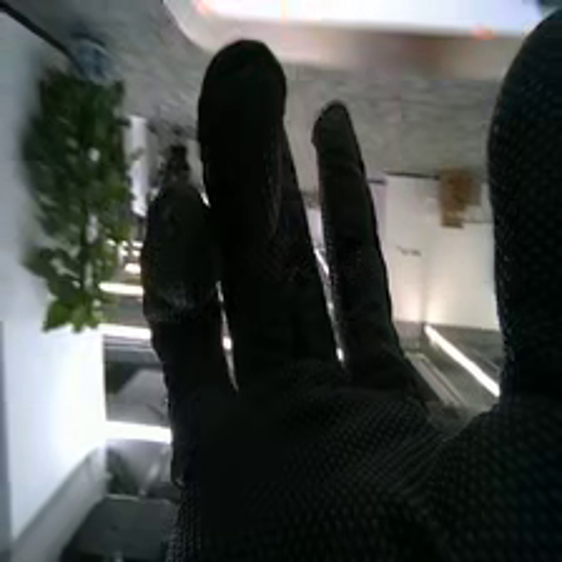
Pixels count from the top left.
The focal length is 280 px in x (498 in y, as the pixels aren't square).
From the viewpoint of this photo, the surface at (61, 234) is 1.2 metres away.
